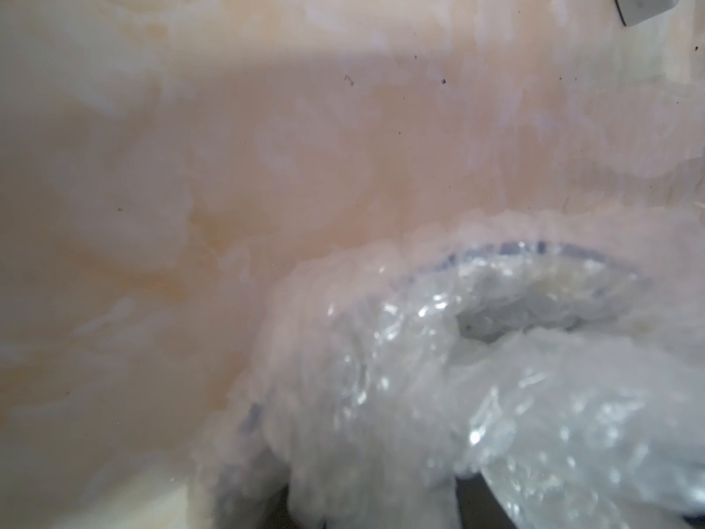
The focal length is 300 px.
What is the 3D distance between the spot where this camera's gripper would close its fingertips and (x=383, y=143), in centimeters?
8.8

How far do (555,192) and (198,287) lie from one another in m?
0.18

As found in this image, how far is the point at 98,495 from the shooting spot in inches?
3.27

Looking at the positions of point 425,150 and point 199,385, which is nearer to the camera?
point 199,385

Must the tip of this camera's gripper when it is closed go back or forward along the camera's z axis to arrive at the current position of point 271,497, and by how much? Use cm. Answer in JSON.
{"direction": "back", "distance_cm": 2.8}

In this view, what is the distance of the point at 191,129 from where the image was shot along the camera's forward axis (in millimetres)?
77

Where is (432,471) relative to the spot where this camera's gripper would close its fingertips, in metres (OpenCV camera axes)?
(0.006, -0.009, -0.036)

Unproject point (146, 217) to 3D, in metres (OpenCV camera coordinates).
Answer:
(-0.049, -0.011, 0.077)

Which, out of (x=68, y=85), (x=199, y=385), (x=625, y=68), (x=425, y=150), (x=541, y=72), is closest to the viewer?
(x=68, y=85)

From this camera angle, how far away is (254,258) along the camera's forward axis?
0.09 metres

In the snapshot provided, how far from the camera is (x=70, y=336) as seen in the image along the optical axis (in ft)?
0.24

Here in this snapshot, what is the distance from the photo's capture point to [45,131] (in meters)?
0.07

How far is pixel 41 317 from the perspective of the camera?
7.2 cm

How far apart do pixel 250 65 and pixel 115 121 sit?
0.03m

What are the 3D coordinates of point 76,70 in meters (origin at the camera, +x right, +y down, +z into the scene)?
(-0.057, -0.038, 0.067)

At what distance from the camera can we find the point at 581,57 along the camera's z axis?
0.498ft

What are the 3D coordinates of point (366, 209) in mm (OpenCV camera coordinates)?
(6, -18, 103)

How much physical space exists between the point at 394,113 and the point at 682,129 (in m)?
0.34

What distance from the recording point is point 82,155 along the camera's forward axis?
2.74 inches

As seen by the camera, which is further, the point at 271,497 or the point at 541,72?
the point at 541,72

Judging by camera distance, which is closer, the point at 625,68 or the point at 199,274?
the point at 199,274

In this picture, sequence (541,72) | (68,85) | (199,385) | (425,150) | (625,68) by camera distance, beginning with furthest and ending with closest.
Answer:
1. (625,68)
2. (541,72)
3. (425,150)
4. (199,385)
5. (68,85)

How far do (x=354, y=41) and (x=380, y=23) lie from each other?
12mm

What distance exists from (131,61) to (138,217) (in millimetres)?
32

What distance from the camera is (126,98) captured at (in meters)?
0.07

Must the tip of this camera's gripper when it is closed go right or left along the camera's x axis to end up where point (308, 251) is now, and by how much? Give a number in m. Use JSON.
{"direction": "left", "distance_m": 0.024}
